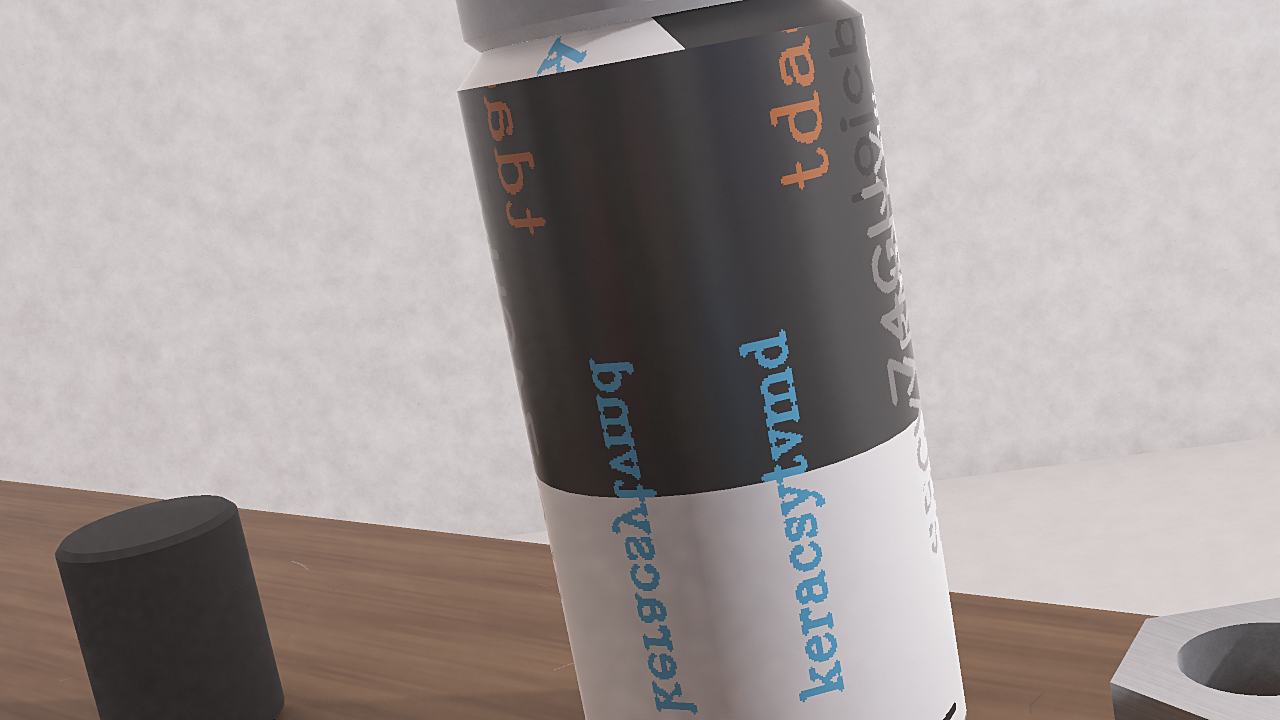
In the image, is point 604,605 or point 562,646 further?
point 562,646

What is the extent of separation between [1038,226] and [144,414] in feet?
6.769

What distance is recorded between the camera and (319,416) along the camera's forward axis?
11.197 feet

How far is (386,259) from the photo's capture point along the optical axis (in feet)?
10.840

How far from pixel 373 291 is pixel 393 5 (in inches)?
24.66

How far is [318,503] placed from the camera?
136.34 inches

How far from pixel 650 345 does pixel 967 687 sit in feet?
0.334

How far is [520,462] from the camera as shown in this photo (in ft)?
11.051

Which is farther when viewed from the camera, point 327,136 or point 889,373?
point 327,136

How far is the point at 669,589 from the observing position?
215mm

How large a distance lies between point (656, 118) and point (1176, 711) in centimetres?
10.7

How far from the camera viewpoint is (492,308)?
3295mm

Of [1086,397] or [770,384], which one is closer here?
[770,384]

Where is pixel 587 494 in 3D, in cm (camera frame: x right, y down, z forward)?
(-0.8, 2.0, 21.8)

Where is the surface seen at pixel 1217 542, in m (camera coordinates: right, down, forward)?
(1.018, 0.322, 2.621)

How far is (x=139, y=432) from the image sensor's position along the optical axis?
348.7 centimetres

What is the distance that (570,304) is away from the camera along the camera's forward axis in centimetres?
21.0
